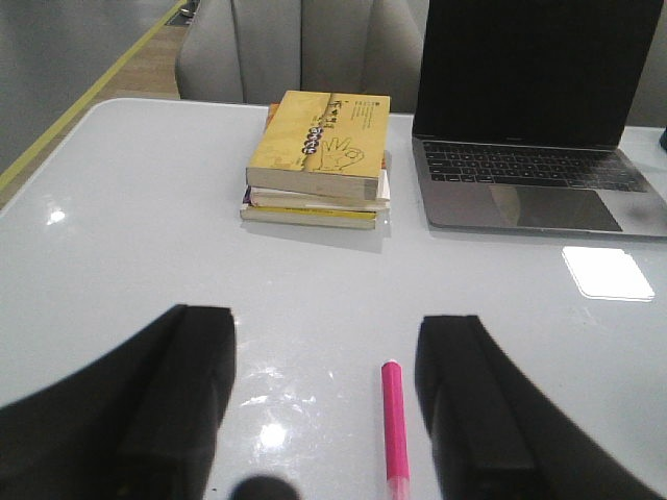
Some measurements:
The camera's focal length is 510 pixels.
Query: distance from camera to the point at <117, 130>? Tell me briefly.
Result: It's 727 millimetres away.
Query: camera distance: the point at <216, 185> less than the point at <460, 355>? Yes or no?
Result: no
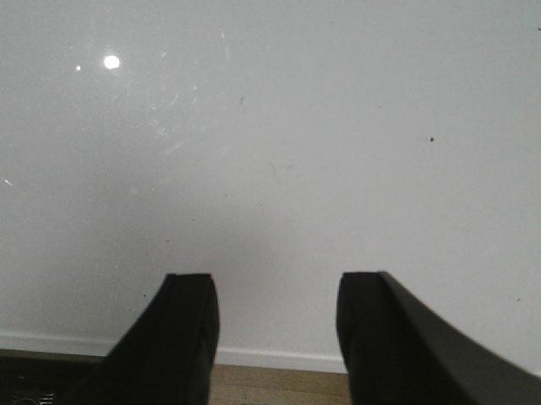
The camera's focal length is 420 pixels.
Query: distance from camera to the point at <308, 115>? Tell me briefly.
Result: It's 316 millimetres away.
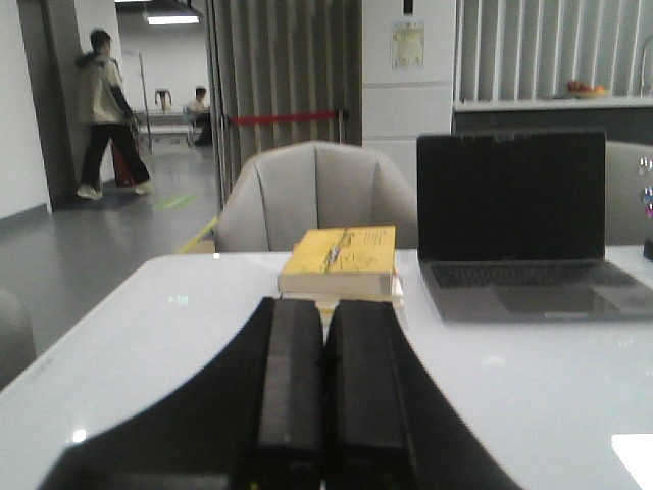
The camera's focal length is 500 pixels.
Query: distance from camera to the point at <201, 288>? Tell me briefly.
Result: It's 771 millimetres away.
